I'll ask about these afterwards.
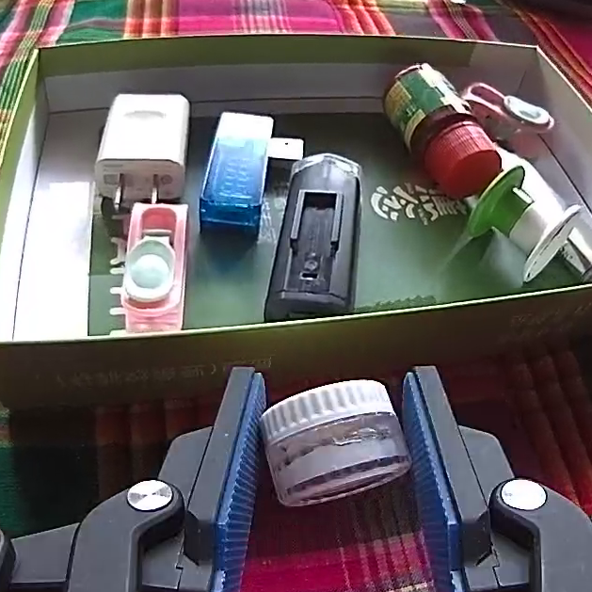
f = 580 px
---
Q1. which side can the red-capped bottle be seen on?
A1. Right

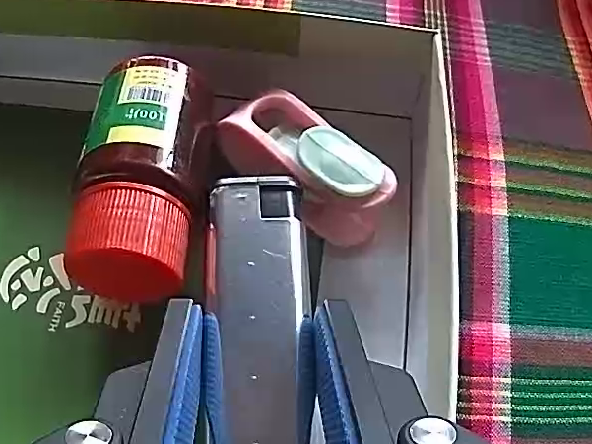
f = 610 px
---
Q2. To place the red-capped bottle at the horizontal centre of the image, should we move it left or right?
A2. Right

